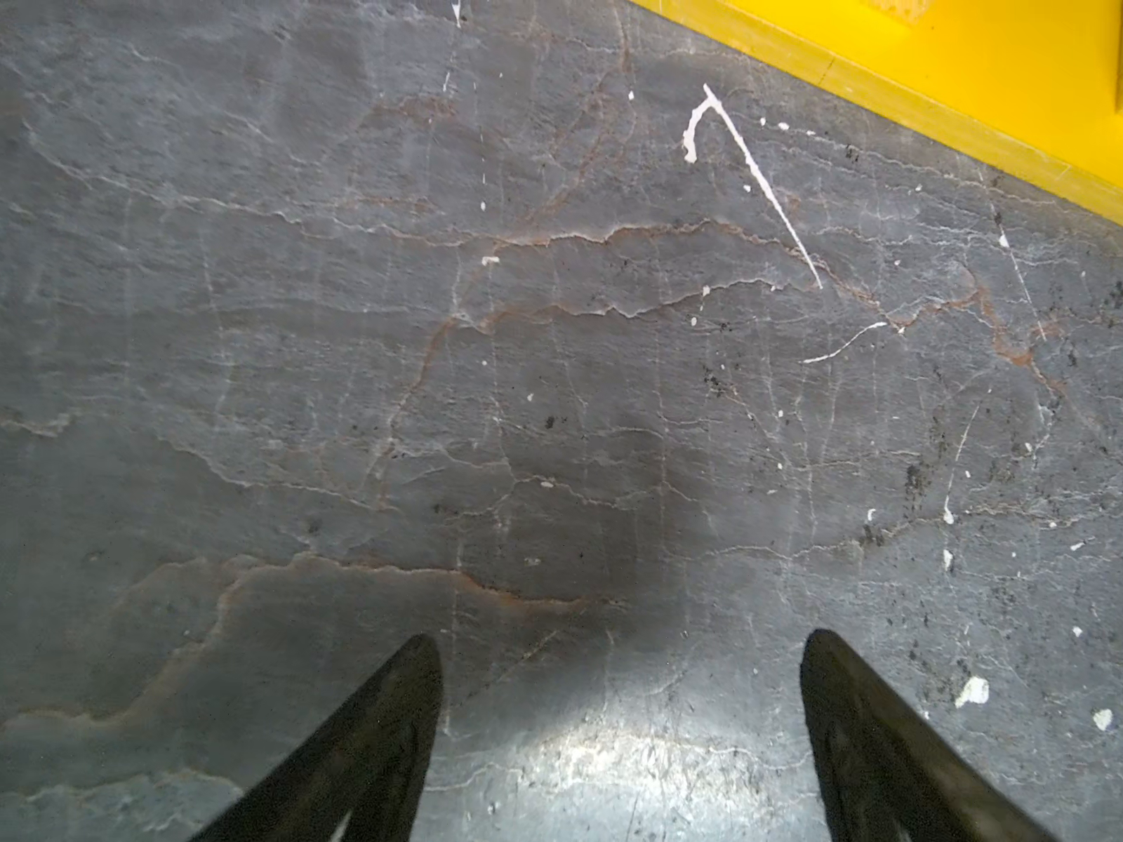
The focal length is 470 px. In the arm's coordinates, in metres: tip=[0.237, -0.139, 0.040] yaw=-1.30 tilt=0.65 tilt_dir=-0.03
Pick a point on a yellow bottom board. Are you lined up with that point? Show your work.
Yellow bottom board: pixel (996, 77)
Going straight down, the gripper lands at: (592, 623)
Error right in the picture ~ 0.131 m
Error up in the picture ~ 0.160 m
Picture right, in the arm's axes = (cos(yaw), sin(yaw)) = (cos(-1.30), sin(-1.30)) = (0.267, -0.964)
Picture up, in the arm's axes = (-sin(yaw), cos(yaw)) = (0.964, 0.267)
Move = error right * picture right + error up * picture up = 0.131 * (0.267, -0.964) + 0.160 * (0.964, 0.267) = (0.189, -0.084) m
New position = tip + move = (0.237, -0.139) + (0.189, -0.084) = (0.426, -0.223) m
Length of the move = sqrt(0.189**2 + (-0.084)**2) = 0.207 m
Lined up (within 0.02 m)? 0.207 >= 0.02, so no
